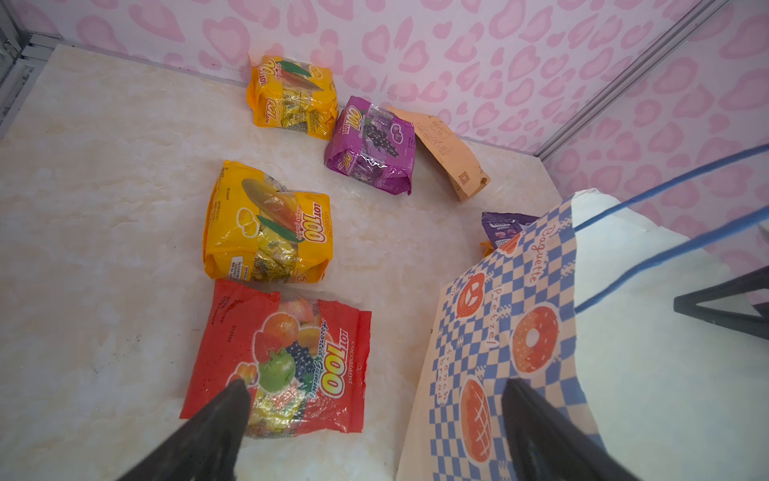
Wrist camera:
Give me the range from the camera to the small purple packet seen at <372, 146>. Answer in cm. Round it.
About 48 cm
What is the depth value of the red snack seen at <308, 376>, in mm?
About 280 mm
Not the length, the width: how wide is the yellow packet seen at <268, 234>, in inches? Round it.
About 6 in
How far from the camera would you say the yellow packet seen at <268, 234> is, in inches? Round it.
About 13 in
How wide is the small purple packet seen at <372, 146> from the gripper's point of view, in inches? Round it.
About 6 in
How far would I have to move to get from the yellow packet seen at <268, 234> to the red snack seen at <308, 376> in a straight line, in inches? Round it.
About 6 in
